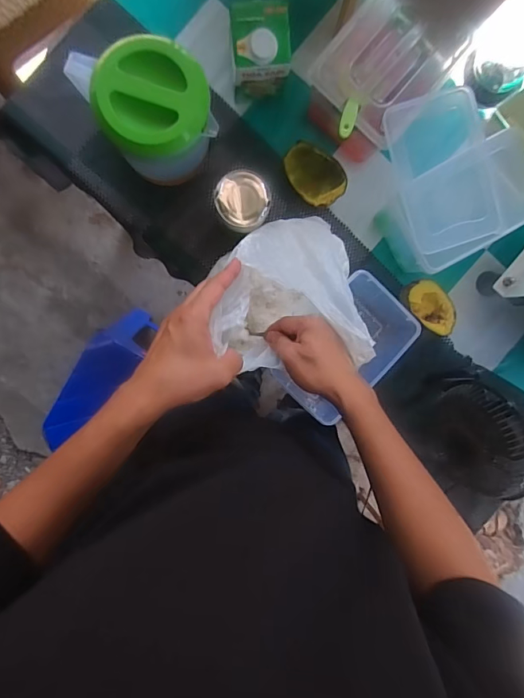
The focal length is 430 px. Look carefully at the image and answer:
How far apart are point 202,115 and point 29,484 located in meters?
0.443

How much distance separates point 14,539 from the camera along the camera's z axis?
335 millimetres

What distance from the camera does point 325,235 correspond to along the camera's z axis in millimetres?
593

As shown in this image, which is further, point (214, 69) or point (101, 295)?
point (101, 295)

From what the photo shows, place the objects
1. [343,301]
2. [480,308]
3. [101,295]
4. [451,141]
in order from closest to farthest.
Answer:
1. [343,301]
2. [451,141]
3. [480,308]
4. [101,295]

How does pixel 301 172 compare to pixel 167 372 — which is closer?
pixel 167 372

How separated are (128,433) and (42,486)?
3.13 inches

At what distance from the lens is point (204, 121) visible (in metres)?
0.520

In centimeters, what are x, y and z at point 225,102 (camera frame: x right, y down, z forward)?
(-5.5, -37.1, 64.0)

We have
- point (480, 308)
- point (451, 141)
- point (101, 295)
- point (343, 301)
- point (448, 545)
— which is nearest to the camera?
point (448, 545)

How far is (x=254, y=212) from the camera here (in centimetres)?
55.9

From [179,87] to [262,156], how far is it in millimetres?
178

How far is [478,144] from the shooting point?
55.5cm

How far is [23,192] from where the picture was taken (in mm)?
1228

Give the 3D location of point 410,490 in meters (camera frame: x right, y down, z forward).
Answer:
(0.134, 0.128, 0.385)

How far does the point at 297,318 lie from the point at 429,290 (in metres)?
0.265

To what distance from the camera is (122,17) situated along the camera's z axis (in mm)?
624

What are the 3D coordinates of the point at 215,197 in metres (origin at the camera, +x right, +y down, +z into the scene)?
(-0.060, -0.196, 0.552)

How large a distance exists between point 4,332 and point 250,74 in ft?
3.570

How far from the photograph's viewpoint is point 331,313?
1.582 feet

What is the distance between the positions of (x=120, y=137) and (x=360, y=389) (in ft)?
1.323

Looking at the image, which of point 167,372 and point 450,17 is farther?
point 450,17

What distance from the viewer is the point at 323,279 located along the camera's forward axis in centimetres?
54.2
